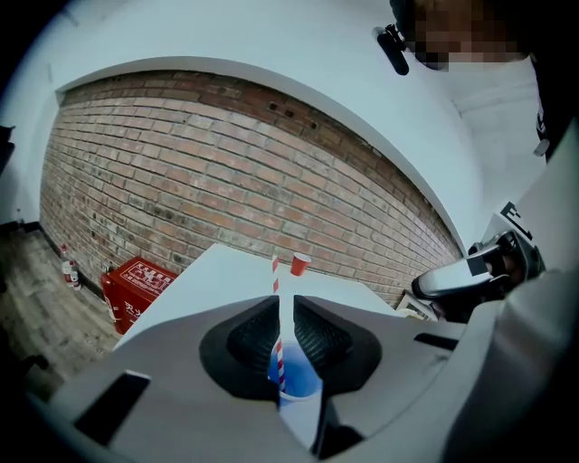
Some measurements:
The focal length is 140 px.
Operator: Which object, the spot at x=211, y=247 or the spot at x=274, y=236, has more distance to the camera?
Robot: spot at x=274, y=236
Operator: How far off is the spot at x=366, y=192 from whoever took this picture, in centimeters? Round it. Digits only.
Robot: 67
Operator: How far away does the spot at x=166, y=227 sit from the point where this was shot, in centimeters? Round it. Digits only.
Robot: 49
Operator: which of the spot at x=215, y=275 and the spot at x=215, y=198 does the camera see from farther away
Robot: spot at x=215, y=198
Operator: How far does the spot at x=366, y=192 sit from the spot at x=274, y=236, in centimeters? Round it. Digits only.
Robot: 54
Operator: Tell me the distance from the viewpoint to the spot at x=363, y=263. I need it in centimeters. Round it. Digits only.
Robot: 75
Operator: Please determine how far apart the spot at x=363, y=263 and the spot at x=215, y=198 are. I need it in centimeters. Round it. Digits only.
Robot: 85
